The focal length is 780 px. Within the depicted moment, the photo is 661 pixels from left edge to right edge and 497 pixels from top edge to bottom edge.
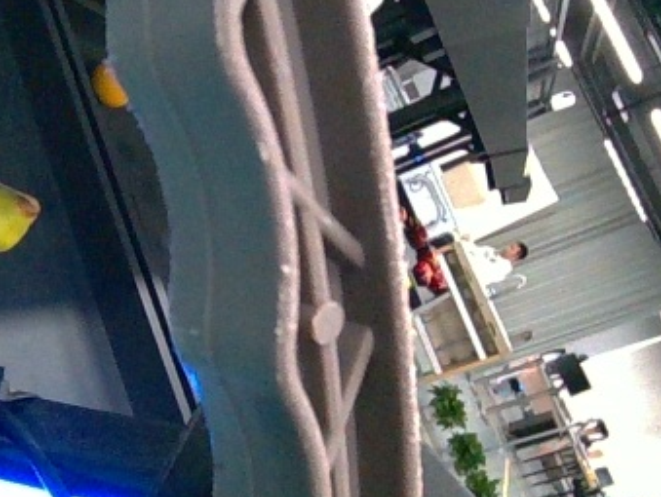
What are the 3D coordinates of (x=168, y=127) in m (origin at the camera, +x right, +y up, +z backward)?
(-0.013, 0.010, -0.061)

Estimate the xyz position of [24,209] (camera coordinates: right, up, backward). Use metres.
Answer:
(-0.325, 0.041, -0.791)

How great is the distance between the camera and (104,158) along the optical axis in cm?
101.8

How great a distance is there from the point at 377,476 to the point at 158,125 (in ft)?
0.114

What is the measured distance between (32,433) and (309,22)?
28.9cm

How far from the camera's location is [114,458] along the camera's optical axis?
0.291 m

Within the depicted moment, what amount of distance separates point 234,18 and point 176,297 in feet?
0.076

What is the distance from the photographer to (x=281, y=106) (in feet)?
0.203

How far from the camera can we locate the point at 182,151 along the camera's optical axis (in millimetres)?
62

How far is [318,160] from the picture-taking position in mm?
65

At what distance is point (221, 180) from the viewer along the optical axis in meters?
0.061

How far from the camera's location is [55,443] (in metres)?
0.301

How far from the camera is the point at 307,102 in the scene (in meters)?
0.064

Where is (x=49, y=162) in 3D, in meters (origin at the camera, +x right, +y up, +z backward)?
(-0.378, 0.116, -1.005)

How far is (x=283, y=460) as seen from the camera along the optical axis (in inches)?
2.43
